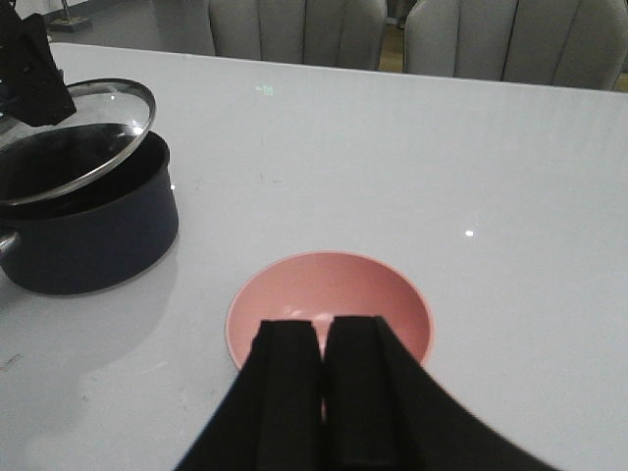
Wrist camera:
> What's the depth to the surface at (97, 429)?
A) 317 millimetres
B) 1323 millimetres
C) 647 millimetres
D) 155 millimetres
A)
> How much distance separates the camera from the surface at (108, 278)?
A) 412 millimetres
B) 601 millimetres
A)
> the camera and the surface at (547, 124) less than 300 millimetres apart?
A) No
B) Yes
A)
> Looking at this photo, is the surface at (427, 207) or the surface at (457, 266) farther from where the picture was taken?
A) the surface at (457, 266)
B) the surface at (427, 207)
B)
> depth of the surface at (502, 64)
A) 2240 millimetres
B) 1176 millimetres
B)
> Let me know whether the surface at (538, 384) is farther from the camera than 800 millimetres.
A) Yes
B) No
B)
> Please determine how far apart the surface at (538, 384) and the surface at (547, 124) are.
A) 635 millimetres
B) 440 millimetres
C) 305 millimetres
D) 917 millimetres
B)
